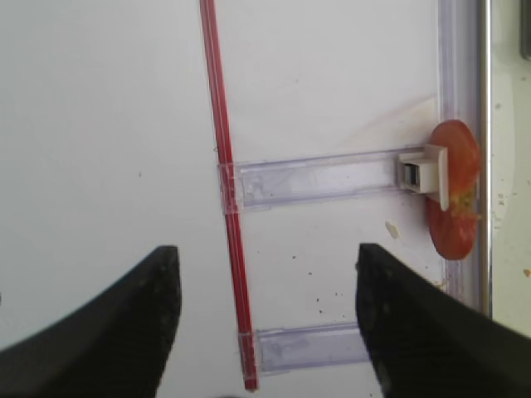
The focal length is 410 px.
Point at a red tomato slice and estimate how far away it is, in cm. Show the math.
Pixel: (454, 225)
Opposite edges: (451, 259), (455, 120)
Apparent size = √((455 - 451)² + (259 - 120)²) = 139 px
Actual size ≈ 9.1 cm
Depth = focal length × actual size / apparent size = 410 × 9.1 / 139 = 26.8 cm
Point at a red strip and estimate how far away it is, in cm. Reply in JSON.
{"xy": [244, 351], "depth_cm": 33.6}
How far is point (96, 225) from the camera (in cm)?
32.0
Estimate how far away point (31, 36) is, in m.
0.29
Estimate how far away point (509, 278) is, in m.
0.32
